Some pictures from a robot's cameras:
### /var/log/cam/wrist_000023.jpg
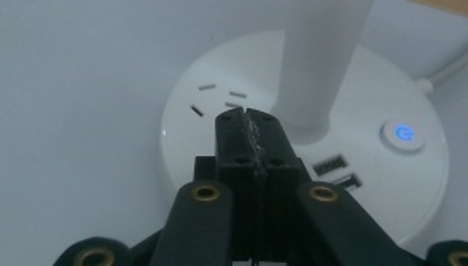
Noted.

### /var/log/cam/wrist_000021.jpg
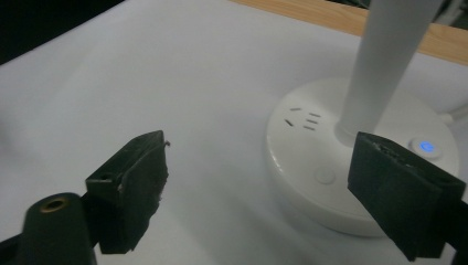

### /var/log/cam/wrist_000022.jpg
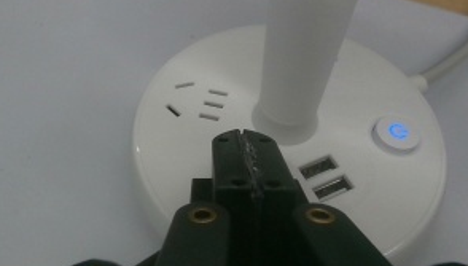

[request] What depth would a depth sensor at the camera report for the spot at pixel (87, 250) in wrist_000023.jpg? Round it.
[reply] 0.06 m
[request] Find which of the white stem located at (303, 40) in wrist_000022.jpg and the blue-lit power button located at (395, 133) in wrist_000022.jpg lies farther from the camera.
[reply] the blue-lit power button
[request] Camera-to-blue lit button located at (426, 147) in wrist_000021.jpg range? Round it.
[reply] 0.14 m
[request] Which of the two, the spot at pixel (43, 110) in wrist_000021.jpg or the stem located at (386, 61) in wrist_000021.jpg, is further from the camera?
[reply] the spot at pixel (43, 110) in wrist_000021.jpg
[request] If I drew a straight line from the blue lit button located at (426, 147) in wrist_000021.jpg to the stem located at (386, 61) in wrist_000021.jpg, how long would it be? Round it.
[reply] 0.07 m
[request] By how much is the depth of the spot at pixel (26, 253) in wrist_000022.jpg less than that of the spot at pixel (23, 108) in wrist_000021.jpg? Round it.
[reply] 0.14 m
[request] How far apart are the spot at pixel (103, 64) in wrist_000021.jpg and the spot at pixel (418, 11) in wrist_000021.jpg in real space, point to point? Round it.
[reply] 0.32 m
